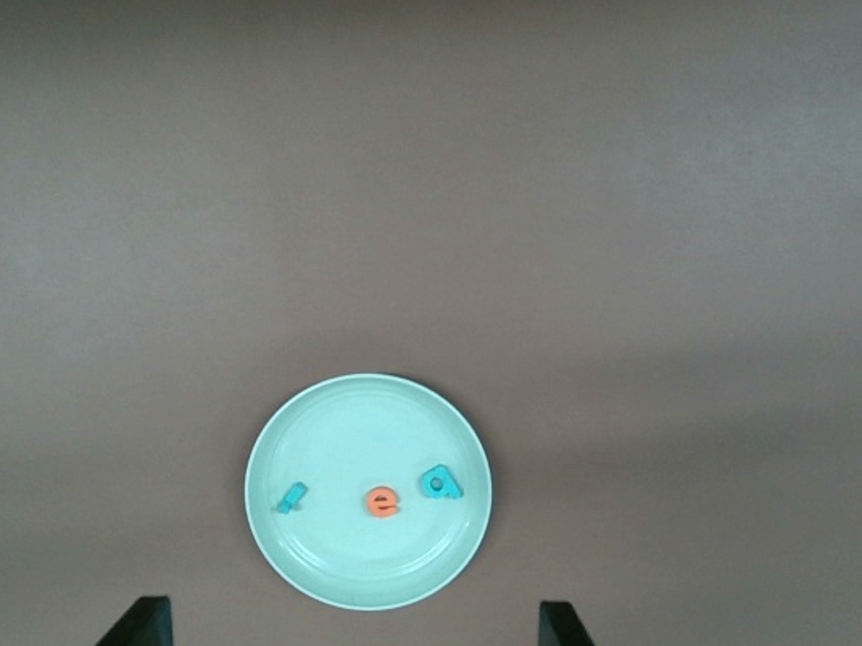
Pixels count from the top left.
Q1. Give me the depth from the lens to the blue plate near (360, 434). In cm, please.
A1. 51.3 centimeters.

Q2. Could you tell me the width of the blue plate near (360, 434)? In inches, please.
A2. 7.8 inches.

